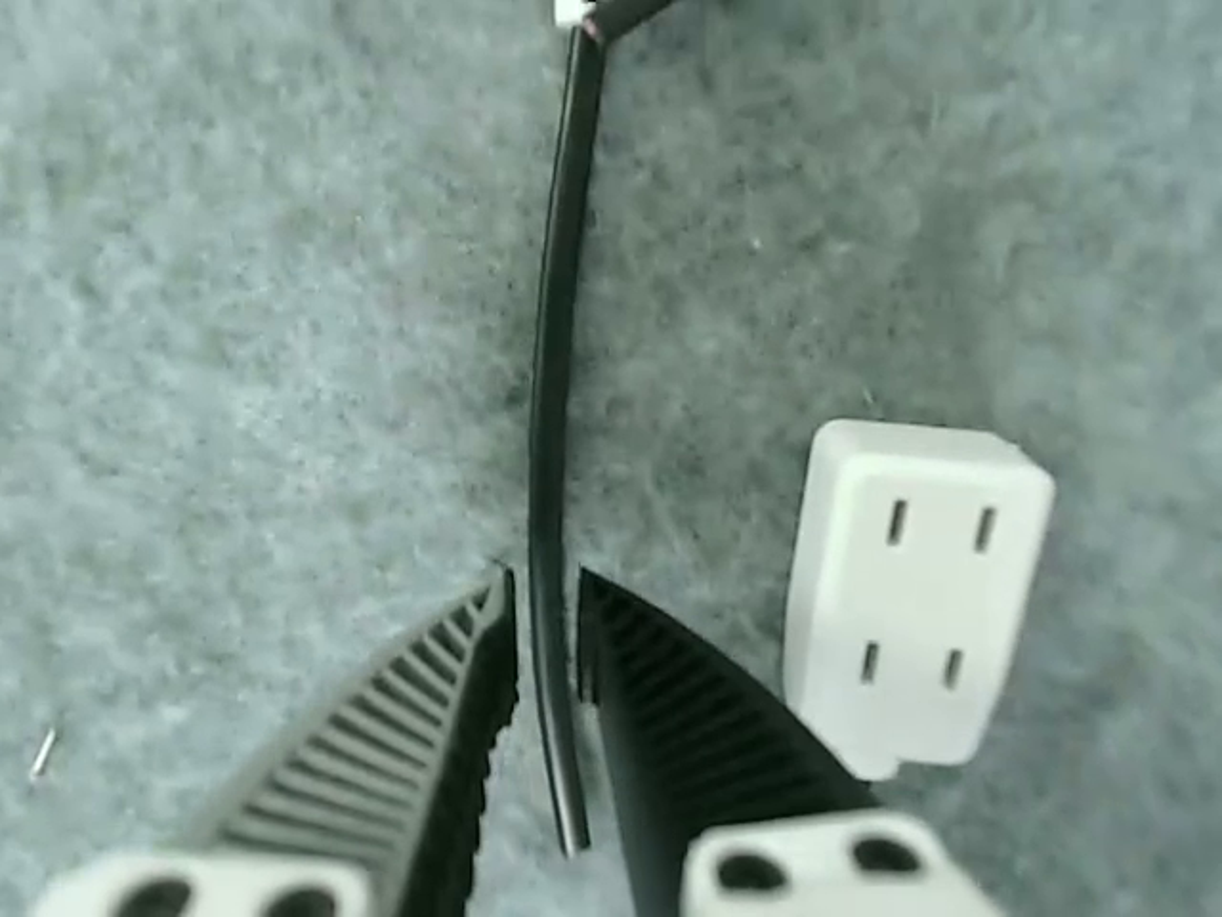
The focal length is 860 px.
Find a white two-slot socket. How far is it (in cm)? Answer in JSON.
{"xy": [923, 526], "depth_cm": 11.8}
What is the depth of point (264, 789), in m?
0.083
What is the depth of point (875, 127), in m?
0.129
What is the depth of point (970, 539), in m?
0.119
